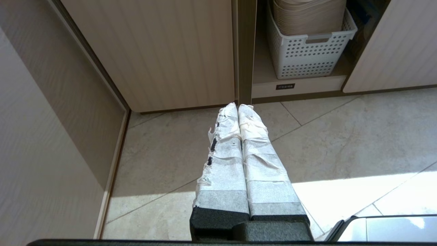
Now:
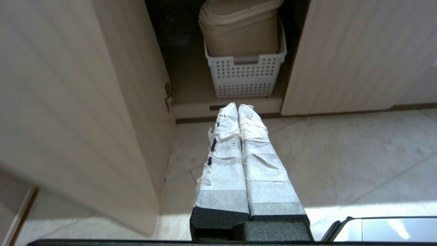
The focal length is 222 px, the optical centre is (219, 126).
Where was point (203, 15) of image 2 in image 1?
out of view
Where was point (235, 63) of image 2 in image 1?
[306, 41]
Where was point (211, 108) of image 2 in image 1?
[277, 87]
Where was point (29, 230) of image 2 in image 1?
[117, 205]
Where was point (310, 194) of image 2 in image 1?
[382, 163]
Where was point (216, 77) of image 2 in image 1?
[283, 57]
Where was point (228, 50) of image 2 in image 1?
[301, 28]
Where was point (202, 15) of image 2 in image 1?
out of view
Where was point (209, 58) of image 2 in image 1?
[283, 36]
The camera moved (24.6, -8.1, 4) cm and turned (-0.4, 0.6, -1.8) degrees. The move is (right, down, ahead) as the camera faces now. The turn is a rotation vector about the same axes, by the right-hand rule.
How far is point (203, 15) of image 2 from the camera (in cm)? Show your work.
Same point in image 1: out of view, so can't triangulate
Estimated depth ≈ 63.1 cm
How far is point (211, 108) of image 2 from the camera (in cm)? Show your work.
Same point in image 1: (277, 87)
Lens distortion: small
With the camera's turn undone = (277, 87) rotated by (0.4, -0.6, 1.8) degrees = (276, 87)
Disparity in x = 276 - 211 = 65 px
Pixels from centre = 276 - 219 = 57 px
Depth = (focal length * move right - pixels from centre * move ahead) / disparity = (222 * 24.6 - 57 * 4) / 65 = (5461.2 - 228) / 65 = 5233.2 / 65 = 80.5 cm
